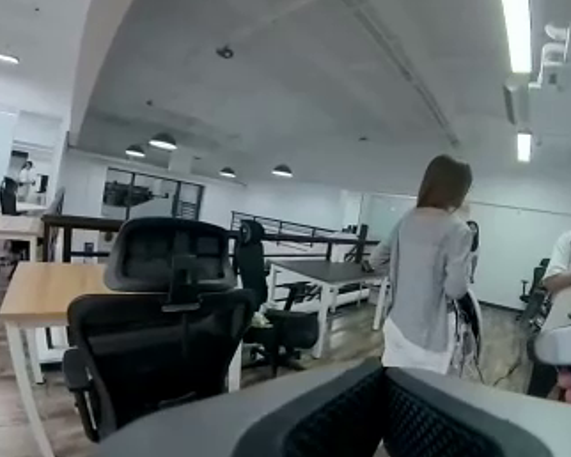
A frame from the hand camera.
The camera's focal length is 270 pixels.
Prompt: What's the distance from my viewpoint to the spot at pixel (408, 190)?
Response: 5.13 m

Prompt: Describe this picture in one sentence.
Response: An open office with desks, office chairs and hanging lamps, where a long-haired person stands facing away from the camera and another person is partly visible at the right edge.

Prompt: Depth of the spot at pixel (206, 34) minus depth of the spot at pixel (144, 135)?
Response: -3.83 m

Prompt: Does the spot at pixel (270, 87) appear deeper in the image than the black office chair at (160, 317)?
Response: yes

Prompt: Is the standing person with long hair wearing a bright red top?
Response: No, the top is light grey.

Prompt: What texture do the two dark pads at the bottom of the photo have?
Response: A bumpy, grid-like texture

